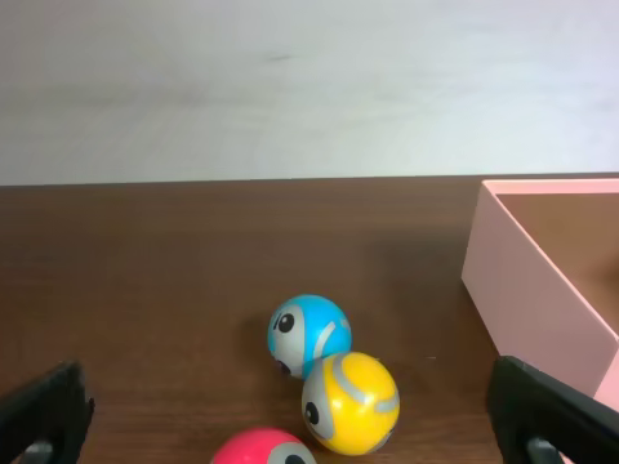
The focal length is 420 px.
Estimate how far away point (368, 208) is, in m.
0.537
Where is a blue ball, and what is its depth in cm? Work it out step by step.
Pixel: (310, 333)
Edges: (272, 354), (340, 311)
Size in pixels = sqrt((340 - 272)^2 + (354 - 311)^2) = 80 px
Physical size: about 5.5 cm
Distance from the camera = focal length * physical size / size in pixels = 420 * 5.5 / 80 = 28.9 cm
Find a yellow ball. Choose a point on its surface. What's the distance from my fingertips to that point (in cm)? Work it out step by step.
Where the fingertips would meet: at (289, 381), depth: about 9.5 cm
Yellow ball: at (350, 388), depth: about 23.2 cm
Ahead = object depth - fingertip depth = 23.2 - 9.5 = 13.7 cm
Right of the fingertips: about 3.3 cm
Down from the fingertips: about 5.3 cm
Total distance = sqrt(ahead^2 + right^2 + down^2) = sqrt(13.7^2 + 3.3^2 + 5.3^2) = 15.1 cm
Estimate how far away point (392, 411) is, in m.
0.233
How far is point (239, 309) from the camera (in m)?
0.375
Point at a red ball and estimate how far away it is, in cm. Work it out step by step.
Pixel: (261, 445)
Edges: (222, 445), (304, 445)
Size in pixels = 304 - 222 = 82 px
Physical size: about 4.1 cm
Distance from the camera = focal length * physical size / size in pixels = 420 * 4.1 / 82 = 21.0 cm
